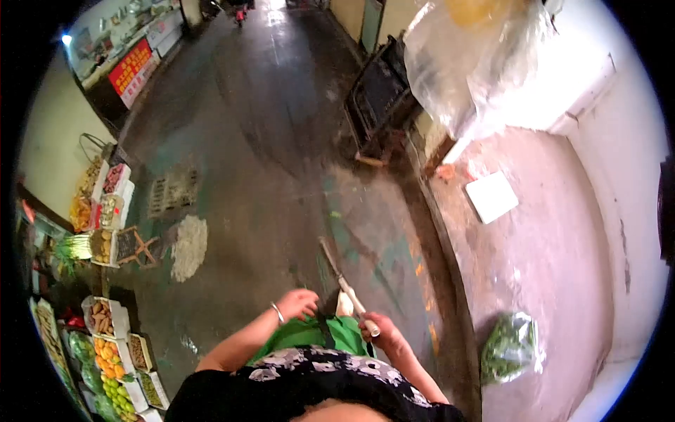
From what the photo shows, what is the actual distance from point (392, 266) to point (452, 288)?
440 mm

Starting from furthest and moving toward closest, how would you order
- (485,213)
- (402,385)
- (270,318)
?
(485,213)
(270,318)
(402,385)

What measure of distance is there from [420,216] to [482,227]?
1.550ft

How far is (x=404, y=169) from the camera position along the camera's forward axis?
1536mm

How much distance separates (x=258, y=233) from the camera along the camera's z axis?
1.341 m

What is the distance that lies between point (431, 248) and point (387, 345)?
104.4cm

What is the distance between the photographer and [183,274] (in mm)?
1169

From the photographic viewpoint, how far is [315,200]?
1.425 metres

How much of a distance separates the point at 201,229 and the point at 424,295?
5.177 feet

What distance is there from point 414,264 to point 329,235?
0.582 metres

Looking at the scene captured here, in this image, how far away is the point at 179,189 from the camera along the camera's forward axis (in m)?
1.371

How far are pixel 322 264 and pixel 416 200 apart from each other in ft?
2.533

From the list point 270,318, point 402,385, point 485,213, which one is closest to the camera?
point 402,385

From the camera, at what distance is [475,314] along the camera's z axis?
3.631 feet

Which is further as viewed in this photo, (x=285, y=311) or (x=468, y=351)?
(x=468, y=351)

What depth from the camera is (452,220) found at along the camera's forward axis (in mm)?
1310

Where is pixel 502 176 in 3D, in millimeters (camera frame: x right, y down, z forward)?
(1369, -303, 1506)

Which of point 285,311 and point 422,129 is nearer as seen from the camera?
point 285,311

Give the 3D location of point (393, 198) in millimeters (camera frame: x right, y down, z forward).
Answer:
(331, -88, 1481)

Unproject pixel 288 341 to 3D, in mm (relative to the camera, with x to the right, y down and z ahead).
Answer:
(-141, 318, 445)

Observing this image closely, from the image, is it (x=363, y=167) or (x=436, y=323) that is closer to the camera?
(x=436, y=323)

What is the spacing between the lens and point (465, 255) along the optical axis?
124.7cm

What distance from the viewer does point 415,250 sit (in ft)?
4.482
